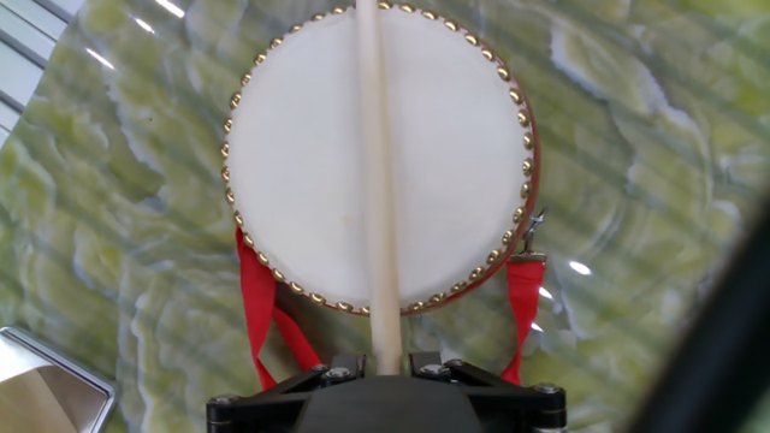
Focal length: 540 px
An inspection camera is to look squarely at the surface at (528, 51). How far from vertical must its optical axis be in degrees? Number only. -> 0
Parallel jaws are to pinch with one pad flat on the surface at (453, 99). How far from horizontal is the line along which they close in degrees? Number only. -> 86
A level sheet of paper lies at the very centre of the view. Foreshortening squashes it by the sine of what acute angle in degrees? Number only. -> 83
